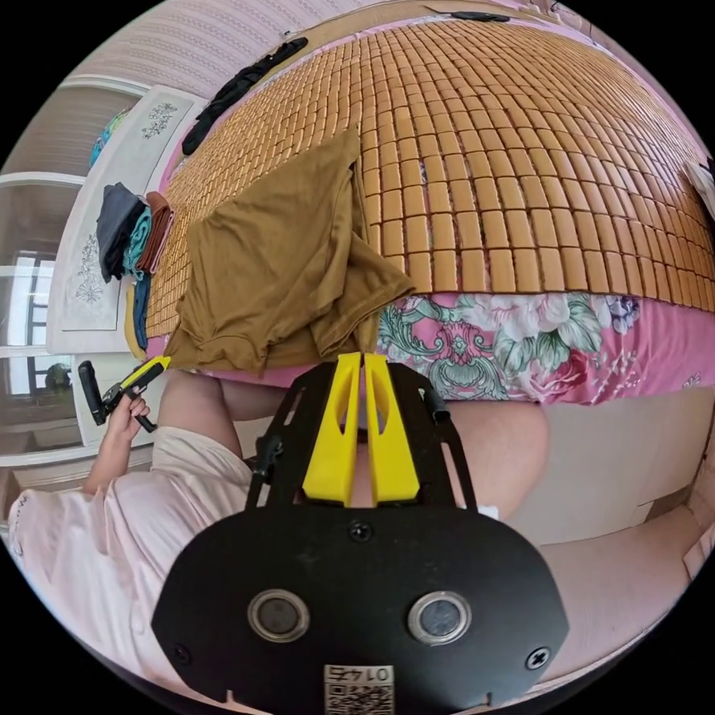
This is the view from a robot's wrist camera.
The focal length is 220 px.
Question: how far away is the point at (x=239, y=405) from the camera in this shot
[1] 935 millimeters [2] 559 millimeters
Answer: 2

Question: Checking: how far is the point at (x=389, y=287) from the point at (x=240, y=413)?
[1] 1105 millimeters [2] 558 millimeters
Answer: 2

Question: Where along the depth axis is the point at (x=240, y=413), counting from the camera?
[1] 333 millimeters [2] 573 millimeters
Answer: 2

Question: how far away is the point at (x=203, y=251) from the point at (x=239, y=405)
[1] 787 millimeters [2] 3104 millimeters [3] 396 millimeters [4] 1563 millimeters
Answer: 3

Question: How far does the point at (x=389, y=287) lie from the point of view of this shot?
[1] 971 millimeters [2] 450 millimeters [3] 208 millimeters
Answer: 3

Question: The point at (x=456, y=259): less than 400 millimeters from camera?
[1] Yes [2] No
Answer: 1

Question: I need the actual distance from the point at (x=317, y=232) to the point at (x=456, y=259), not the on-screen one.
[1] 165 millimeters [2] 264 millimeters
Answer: 1

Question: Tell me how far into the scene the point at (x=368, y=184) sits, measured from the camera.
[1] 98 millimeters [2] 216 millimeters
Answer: 2

